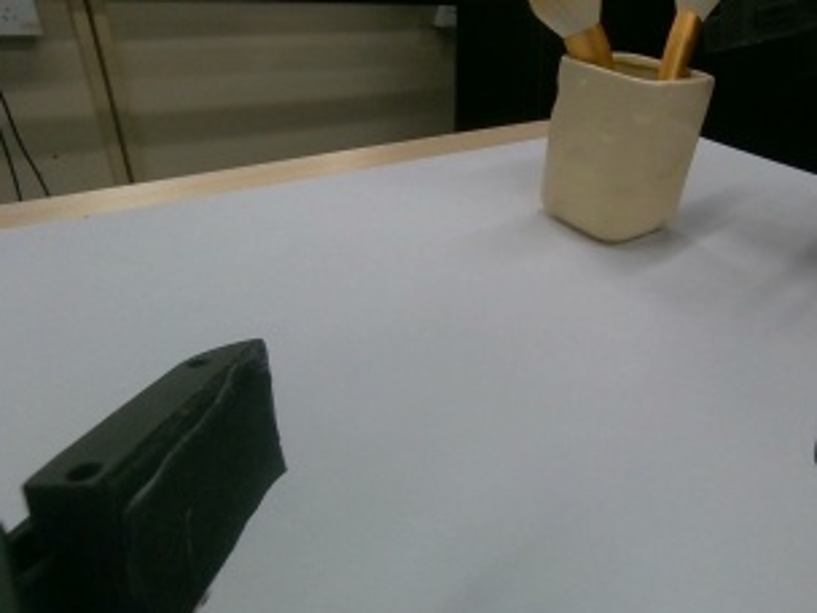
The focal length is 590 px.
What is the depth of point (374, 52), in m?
1.640
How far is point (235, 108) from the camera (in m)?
1.449
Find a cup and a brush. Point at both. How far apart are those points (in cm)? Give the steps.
Cup: pixel (624, 127), depth ≈ 35.5 cm
Brush: pixel (581, 33), depth ≈ 36.2 cm
Difference in the image plane ≈ 6.6 cm
Depth difference = 36.2 − 35.5 = 0.7 cm
Straight-line distance = √(difference in the image plane² + depth difference²) = √(6.6² + 0.7²) = 6.6 cm
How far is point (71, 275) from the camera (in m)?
0.302
